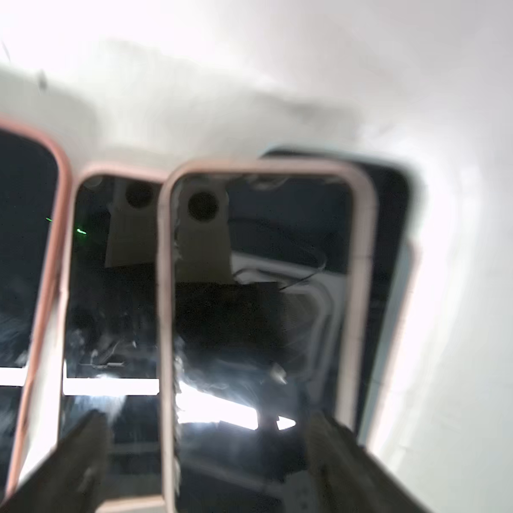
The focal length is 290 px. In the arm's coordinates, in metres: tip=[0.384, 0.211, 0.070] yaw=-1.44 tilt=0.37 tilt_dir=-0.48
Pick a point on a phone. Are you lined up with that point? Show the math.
Phone: pixel (224, 419)
Spot straight below the gripper: (209, 384)
Gap right in the image ≈ 0.006 m
Gap up in the image ≈ -0.015 m
Image right, in the arm's axes = (cos(yaw), sin(yaw)) = (cos(-1.44), sin(-1.44)) = (0.130, -0.991)
Image up, in the arm's axes = (-sin(yaw), cos(yaw)) = (0.991, 0.130)
Move = gap right × image right + gap up × image up = 0.006 × (0.130, -0.991) + (-0.015) × (0.991, 0.130) = (-0.014, -0.008) m
Goal = tip + move = (0.384, 0.211) + (-0.014, -0.008) = (0.370, 0.203) m
Length of the move = √((-0.014)² + (-0.008)²) = 0.016 m
Lined up (within 0.02 m)? 0.016 < 0.02, so yes
